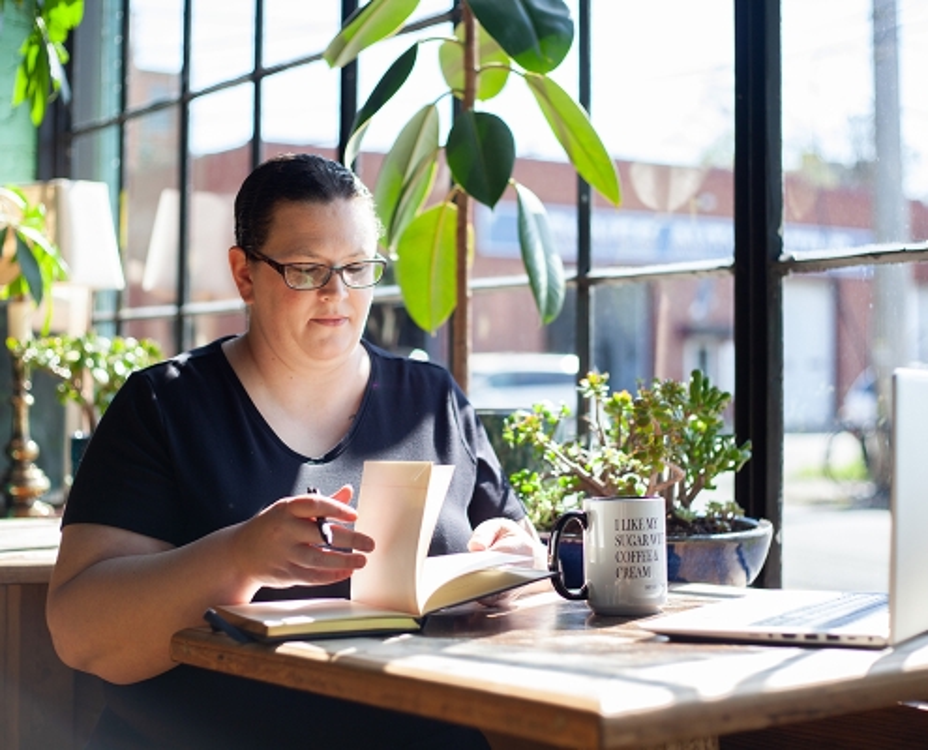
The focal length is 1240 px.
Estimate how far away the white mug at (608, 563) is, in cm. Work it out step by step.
Opposite edges: (548, 556), (667, 556)
Physical size ≈ 14.1 cm
Size in pixels = 667 - 548 = 119 px
Depth = focal length · physical size / size in pixels = 1240 · 14.1 / 119 = 146.9 cm
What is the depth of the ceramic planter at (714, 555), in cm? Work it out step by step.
Opposite edges: (667, 551), (769, 551)
Physical size ≈ 15.0 cm
Size in pixels = 769 - 667 = 102 px
Depth = focal length · physical size / size in pixels = 1240 · 15.0 / 102 = 182.4 cm
